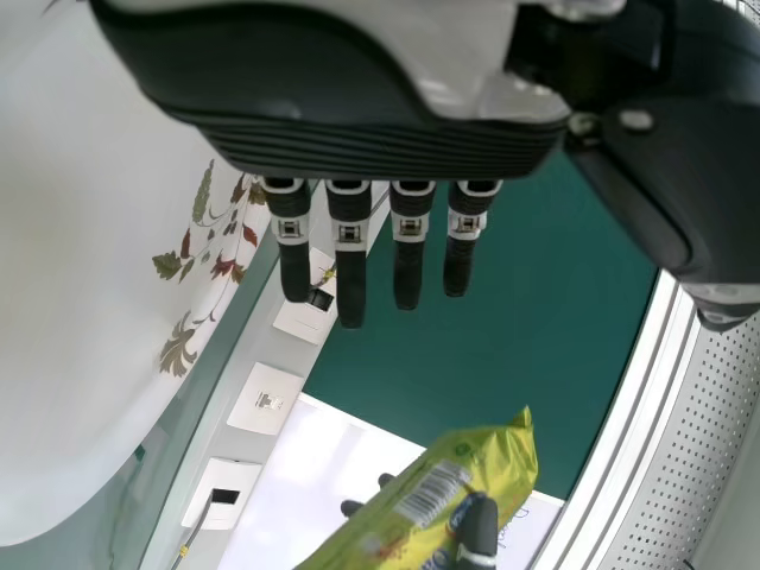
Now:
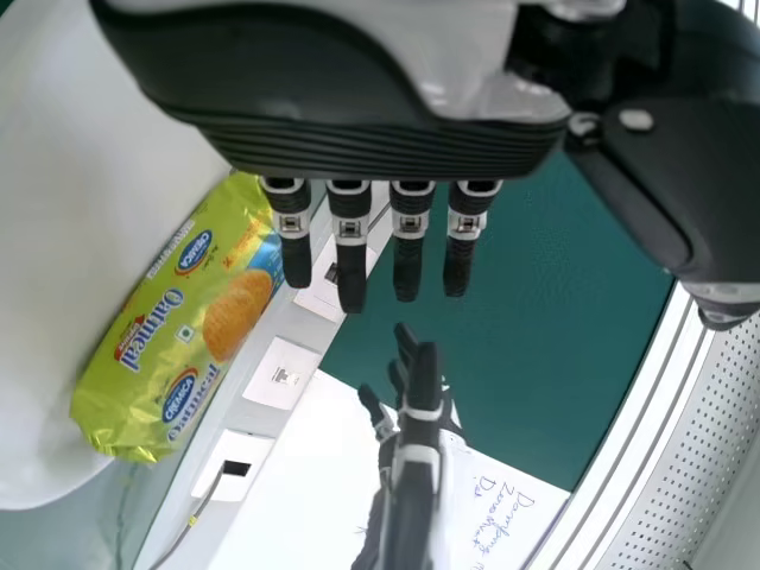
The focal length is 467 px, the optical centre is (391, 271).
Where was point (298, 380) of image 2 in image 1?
[282, 404]
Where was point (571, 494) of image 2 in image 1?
[566, 501]
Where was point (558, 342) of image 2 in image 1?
[542, 351]
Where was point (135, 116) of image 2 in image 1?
[91, 147]
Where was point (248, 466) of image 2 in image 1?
[237, 493]
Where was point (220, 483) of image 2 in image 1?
[209, 512]
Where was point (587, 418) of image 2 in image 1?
[576, 425]
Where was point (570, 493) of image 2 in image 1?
[564, 501]
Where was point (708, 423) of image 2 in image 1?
[699, 421]
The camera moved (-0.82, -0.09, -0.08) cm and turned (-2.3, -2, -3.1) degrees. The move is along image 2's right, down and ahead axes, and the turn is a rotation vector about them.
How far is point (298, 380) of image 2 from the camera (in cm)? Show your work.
Same point in image 1: (282, 404)
Lens distortion: small
With the camera's turn undone = (282, 404) rotated by (2.3, 2, 3.1) degrees = (294, 378)
Disparity in x = 294 − 298 = -4 px, too small to triangulate
Estimated depth ≈ 59.6 cm
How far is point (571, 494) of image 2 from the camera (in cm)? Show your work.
Same point in image 1: (566, 501)
Lens distortion: too large to triangulate
Estimated depth ≈ 68.6 cm
